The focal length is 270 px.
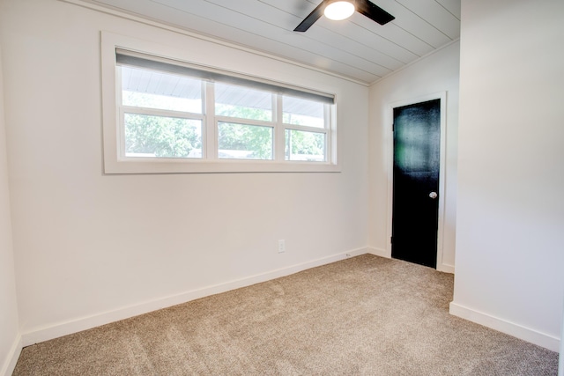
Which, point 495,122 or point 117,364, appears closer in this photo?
point 117,364

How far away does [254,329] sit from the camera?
6.49 ft

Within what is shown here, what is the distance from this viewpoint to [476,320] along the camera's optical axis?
81.0 inches

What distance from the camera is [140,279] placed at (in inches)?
86.6

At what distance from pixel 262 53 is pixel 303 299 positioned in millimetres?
2497

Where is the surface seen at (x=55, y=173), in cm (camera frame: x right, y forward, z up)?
(-160, 188, 10)

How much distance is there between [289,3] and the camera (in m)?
2.15

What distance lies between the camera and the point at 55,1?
1854 mm

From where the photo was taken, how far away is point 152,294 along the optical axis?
2.26 metres

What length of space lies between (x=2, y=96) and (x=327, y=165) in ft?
9.56

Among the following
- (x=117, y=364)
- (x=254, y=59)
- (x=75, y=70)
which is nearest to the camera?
(x=117, y=364)

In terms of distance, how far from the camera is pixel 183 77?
7.99ft

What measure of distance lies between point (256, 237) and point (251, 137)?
106 cm

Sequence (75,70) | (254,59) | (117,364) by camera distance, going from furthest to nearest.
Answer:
(254,59), (75,70), (117,364)

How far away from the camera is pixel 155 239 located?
2.26 metres

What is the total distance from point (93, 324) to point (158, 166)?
1.29 metres

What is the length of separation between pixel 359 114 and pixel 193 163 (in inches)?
98.1

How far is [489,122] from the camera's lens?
1979mm

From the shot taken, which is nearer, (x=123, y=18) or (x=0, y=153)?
(x=0, y=153)

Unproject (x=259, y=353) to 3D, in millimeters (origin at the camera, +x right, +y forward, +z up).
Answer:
(-145, 1710, -1067)

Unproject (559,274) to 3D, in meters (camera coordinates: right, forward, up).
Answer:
(1.79, 1.72, -0.56)

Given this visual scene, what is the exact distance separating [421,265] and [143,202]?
3.24 meters

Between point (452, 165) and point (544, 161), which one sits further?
point (452, 165)
